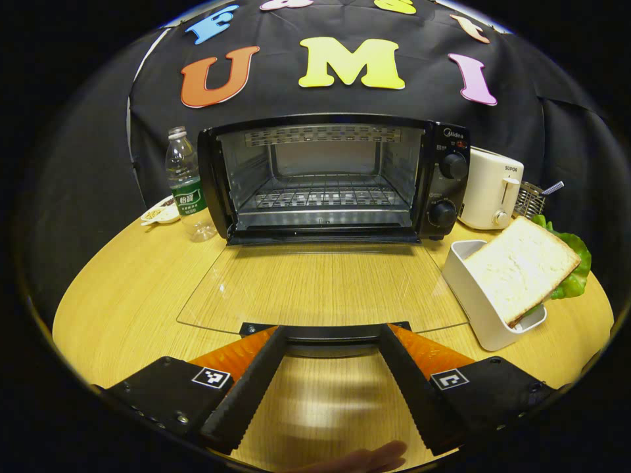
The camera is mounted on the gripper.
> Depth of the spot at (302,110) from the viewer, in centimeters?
52.9cm.
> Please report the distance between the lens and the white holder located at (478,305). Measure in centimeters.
13.2cm.
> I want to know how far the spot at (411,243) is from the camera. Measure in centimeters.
24.4cm.
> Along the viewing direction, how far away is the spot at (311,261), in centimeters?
25.2cm.
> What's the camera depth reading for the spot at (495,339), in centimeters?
9.9cm.
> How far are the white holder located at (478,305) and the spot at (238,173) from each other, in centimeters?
33.9cm.
